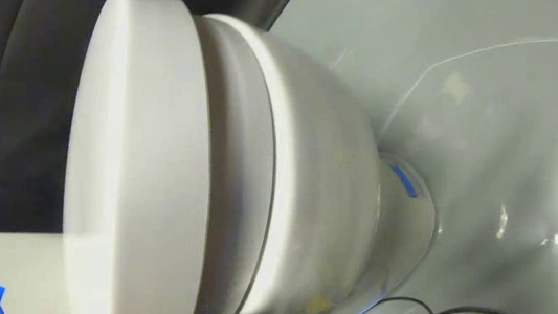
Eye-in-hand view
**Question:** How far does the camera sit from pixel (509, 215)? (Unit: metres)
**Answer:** About 0.390 metres from the camera.

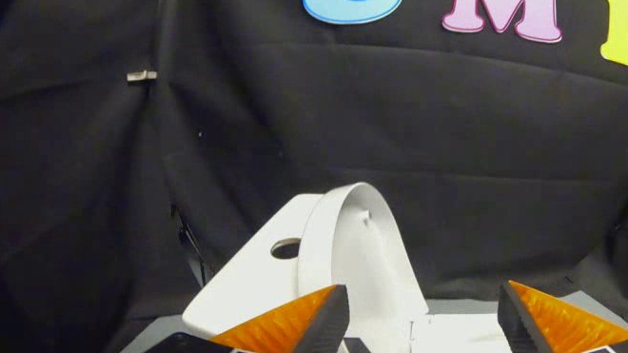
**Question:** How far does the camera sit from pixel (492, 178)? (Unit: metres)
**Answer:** About 0.768 metres from the camera.

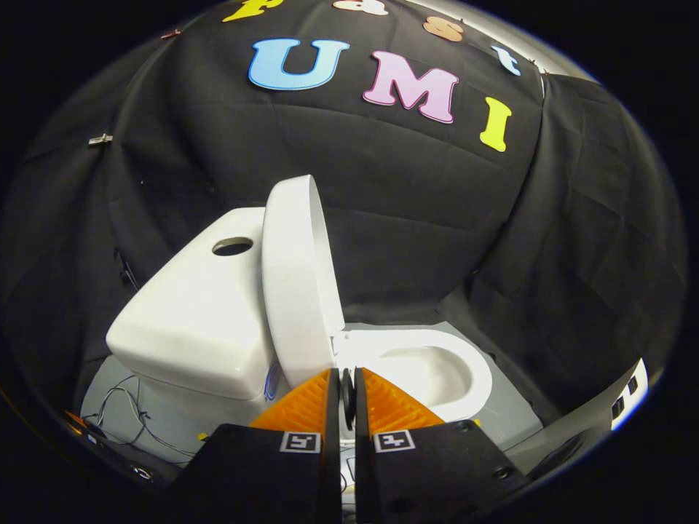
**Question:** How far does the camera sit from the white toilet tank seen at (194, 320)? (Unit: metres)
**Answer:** About 0.132 metres from the camera.

